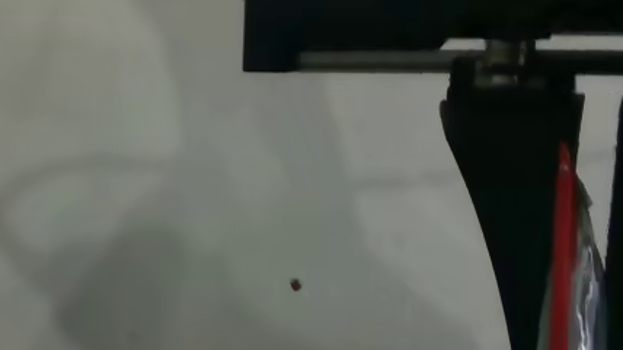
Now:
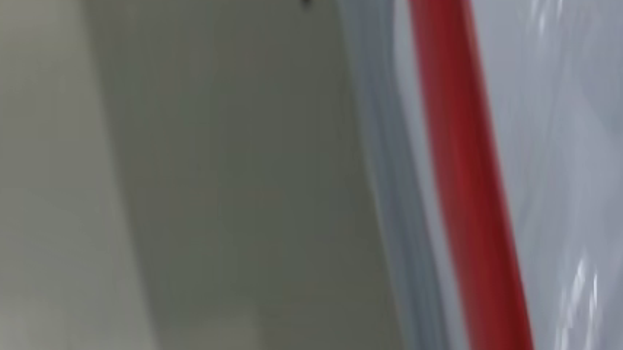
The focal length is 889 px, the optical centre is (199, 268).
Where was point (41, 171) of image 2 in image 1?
out of view
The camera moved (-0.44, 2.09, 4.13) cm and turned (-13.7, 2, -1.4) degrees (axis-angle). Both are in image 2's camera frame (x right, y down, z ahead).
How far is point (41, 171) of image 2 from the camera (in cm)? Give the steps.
In image 1: out of view, so can't triangulate
Depth by eye: about 24.0 cm
